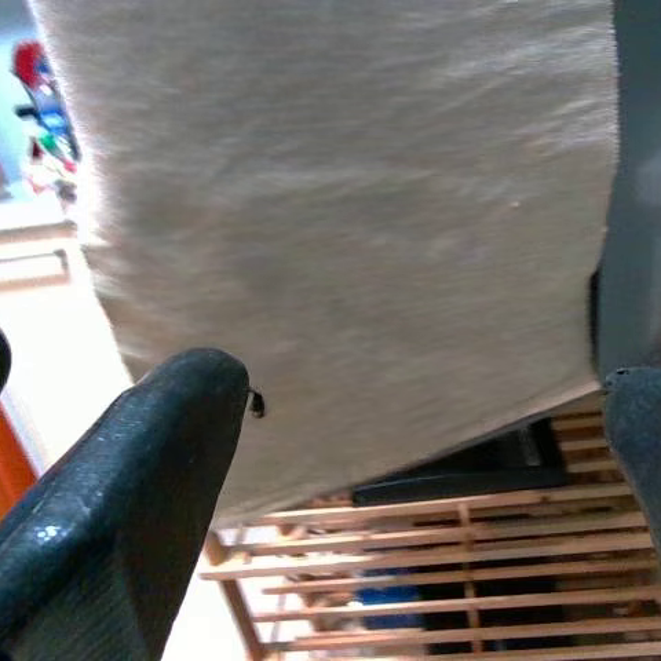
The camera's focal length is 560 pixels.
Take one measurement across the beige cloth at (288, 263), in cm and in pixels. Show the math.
Real size ≈ 29.7 cm
Opposite edges: (90, 263), (596, 263)
Size in pixels = 596 - 90 = 506 px
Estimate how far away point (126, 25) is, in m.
0.256
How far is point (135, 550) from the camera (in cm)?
6.2
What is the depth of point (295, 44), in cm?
26.7
